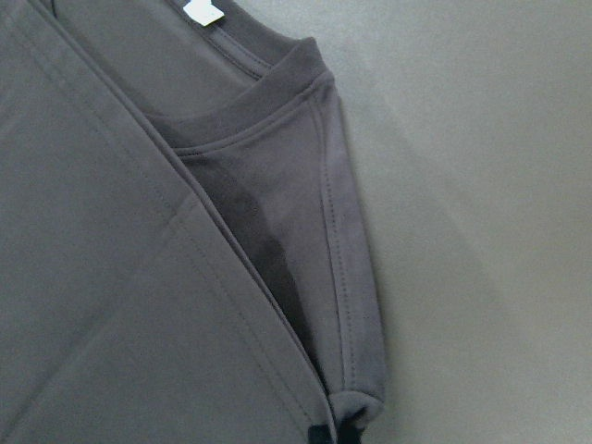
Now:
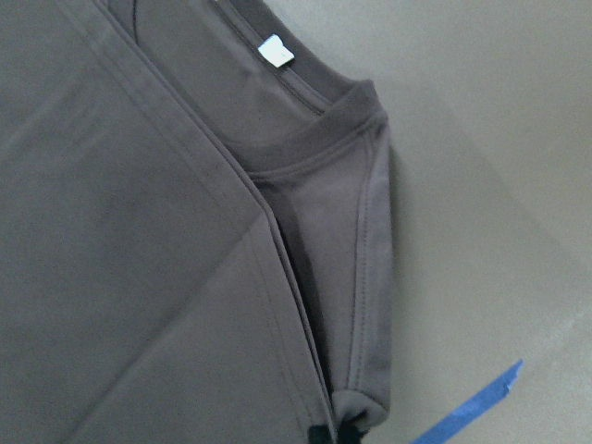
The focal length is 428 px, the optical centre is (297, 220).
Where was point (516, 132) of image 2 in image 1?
out of view
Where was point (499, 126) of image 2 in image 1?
out of view
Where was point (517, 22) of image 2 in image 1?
out of view
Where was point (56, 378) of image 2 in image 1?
out of view
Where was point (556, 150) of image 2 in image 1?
out of view
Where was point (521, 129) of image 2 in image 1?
out of view
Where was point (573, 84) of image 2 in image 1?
out of view
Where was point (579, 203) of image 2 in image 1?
out of view
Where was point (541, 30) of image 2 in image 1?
out of view
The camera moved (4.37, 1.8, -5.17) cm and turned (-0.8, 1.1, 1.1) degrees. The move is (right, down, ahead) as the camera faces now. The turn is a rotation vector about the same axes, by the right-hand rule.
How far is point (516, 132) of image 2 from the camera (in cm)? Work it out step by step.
Match in image 1: out of view, so can't triangulate
Depth by eye ≈ 23.1 cm
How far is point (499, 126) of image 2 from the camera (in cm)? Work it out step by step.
Match in image 1: out of view, so can't triangulate
Depth by eye ≈ 23.3 cm
